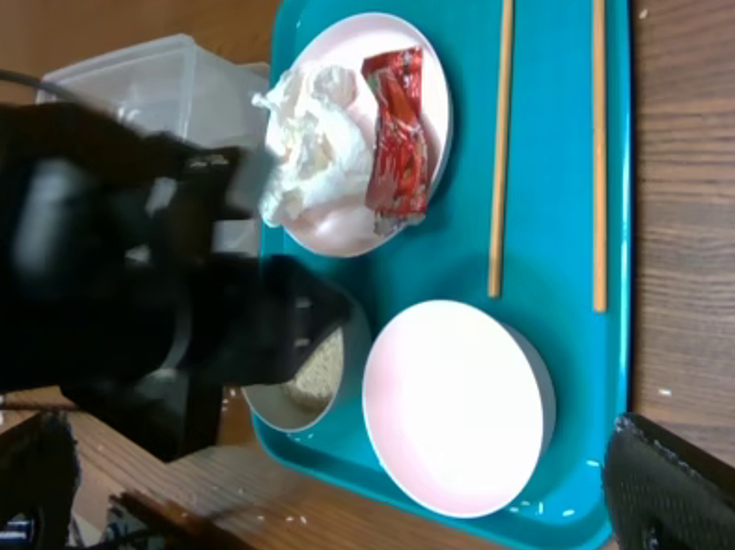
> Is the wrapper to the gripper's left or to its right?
right
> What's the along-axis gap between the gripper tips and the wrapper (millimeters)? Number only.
336
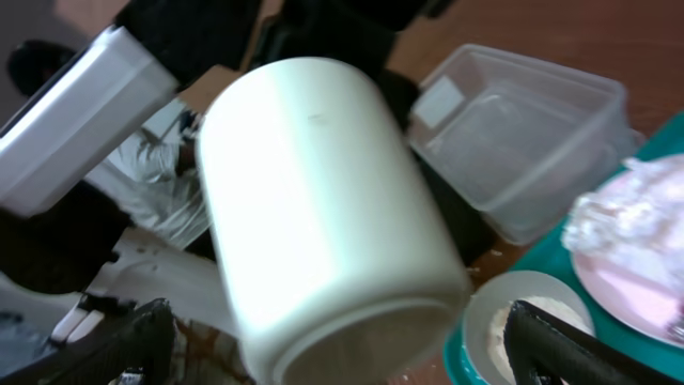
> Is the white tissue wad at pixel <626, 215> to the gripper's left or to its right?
right
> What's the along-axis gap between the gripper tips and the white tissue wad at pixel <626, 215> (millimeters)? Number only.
243
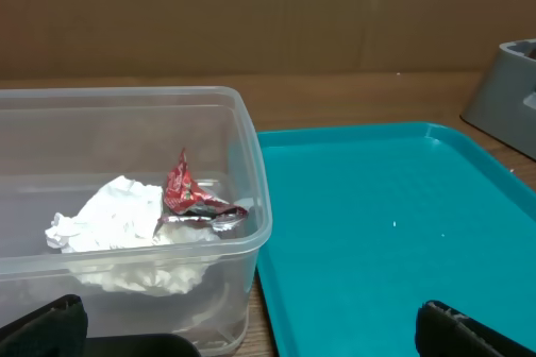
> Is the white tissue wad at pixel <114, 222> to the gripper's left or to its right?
left
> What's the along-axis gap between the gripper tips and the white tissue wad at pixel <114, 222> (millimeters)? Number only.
155
